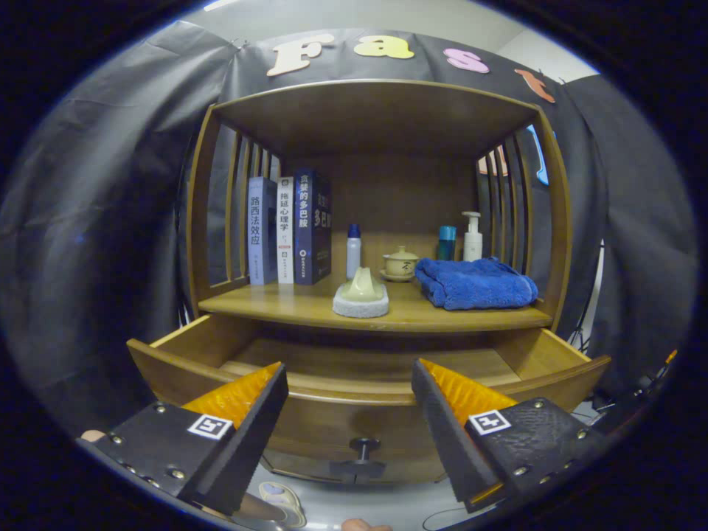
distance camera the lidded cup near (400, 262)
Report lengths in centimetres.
50 cm

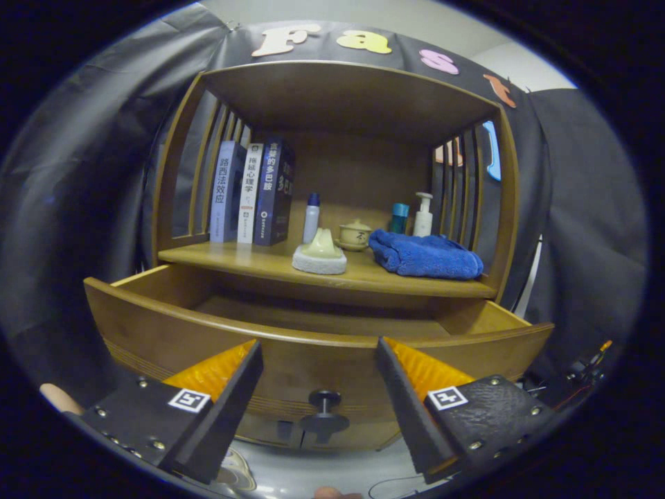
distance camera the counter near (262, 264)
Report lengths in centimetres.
30 cm

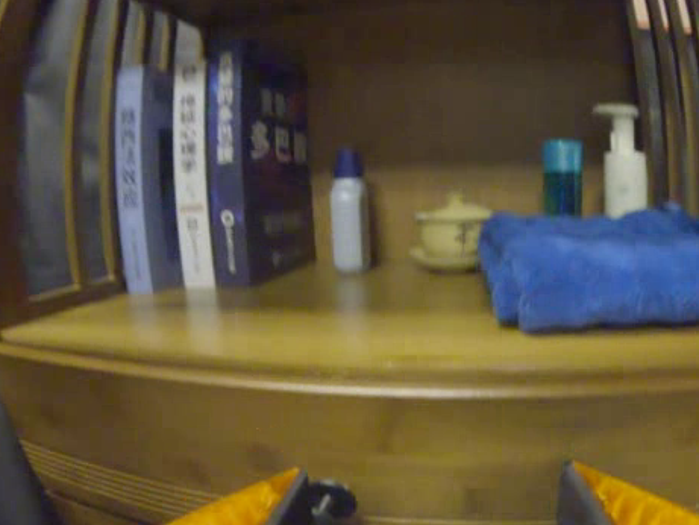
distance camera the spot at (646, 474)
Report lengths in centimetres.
19 cm

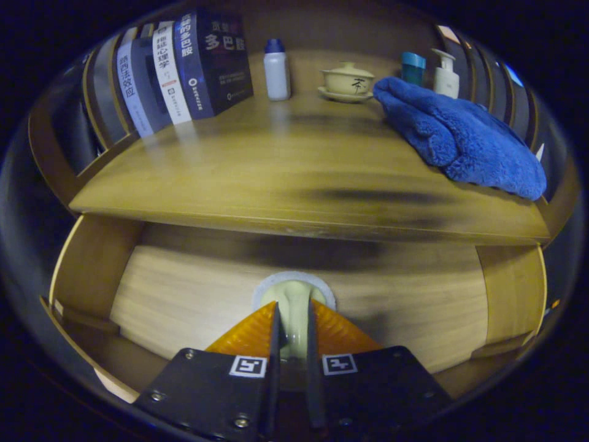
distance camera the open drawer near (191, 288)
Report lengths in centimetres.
18 cm

